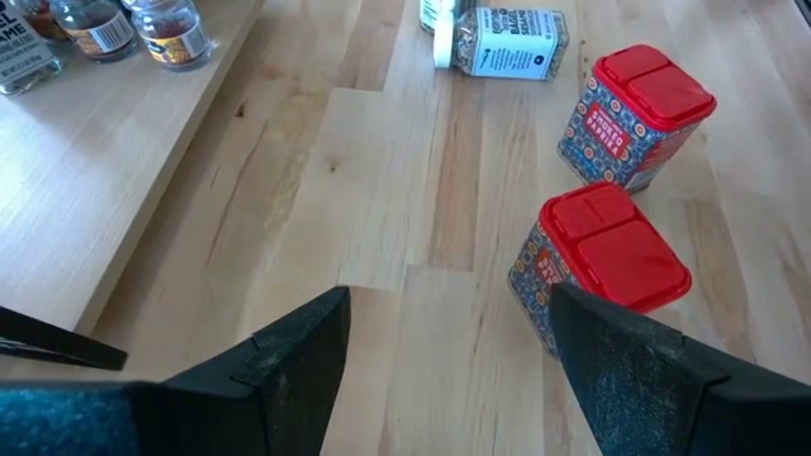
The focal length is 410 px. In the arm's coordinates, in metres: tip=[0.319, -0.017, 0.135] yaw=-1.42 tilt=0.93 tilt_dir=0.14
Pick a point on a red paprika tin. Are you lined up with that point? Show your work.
Red paprika tin: pixel (643, 108)
Going straight down, the gripper lands at: (425, 406)
Error right in the image ≈ 0.128 m
Error up in the image ≈ 0.146 m
Image right, in the arm's axes = (cos(yaw), sin(yaw)) = (cos(-1.42), sin(-1.42)) = (0.150, -0.989)
Image up, in the arm's axes = (-sin(yaw), cos(yaw)) = (0.989, 0.150)
Move = error right × image right + error up × image up = 0.128 × (0.150, -0.989) + 0.146 × (0.989, 0.150) = (0.164, -0.105) m
New position = tip + move = (0.319, -0.017) + (0.164, -0.105) = (0.483, -0.122) m
Distance to move = √(0.164² + (-0.105)²) = 0.195 m
Lined up (within 0.02 m)? 0.195 ≥ 0.02, so no
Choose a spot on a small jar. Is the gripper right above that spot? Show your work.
Small jar: pixel (502, 42)
Going straight down, the gripper lands at: (425, 406)
Error right in the image ≈ 0.068 m
Error up in the image ≈ 0.267 m
Image right, in the arm's axes = (cos(yaw), sin(yaw)) = (cos(-1.42), sin(-1.42)) = (0.150, -0.989)
Image up, in the arm's axes = (-sin(yaw), cos(yaw)) = (0.989, 0.150)
Move = error right × image right + error up × image up = 0.068 × (0.150, -0.989) + 0.267 × (0.989, 0.150) = (0.274, -0.027) m
New position = tip + move = (0.319, -0.017) + (0.274, -0.027) = (0.593, -0.044) m
Distance to move = √(0.274² + (-0.027)²) = 0.275 m
Lined up (within 0.02 m)? 0.275 ≥ 0.02, so no
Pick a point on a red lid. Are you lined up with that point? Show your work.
Red lid: pixel (626, 266)
Going straight down, the gripper lands at: (425, 406)
Error right in the image ≈ 0.089 m
Error up in the image ≈ 0.043 m
Image right, in the arm's axes = (cos(yaw), sin(yaw)) = (cos(-1.42), sin(-1.42)) = (0.150, -0.989)
Image up, in the arm's axes = (-sin(yaw), cos(yaw)) = (0.989, 0.150)
Move = error right × image right + error up × image up = 0.089 × (0.150, -0.989) + 0.043 × (0.989, 0.150) = (0.056, -0.082) m
New position = tip + move = (0.319, -0.017) + (0.056, -0.082) = (0.375, -0.099) m
Distance to move = √(0.056² + (-0.082)²) = 0.099 m
Lined up (within 0.02 m)? 0.099 ≥ 0.02, so no
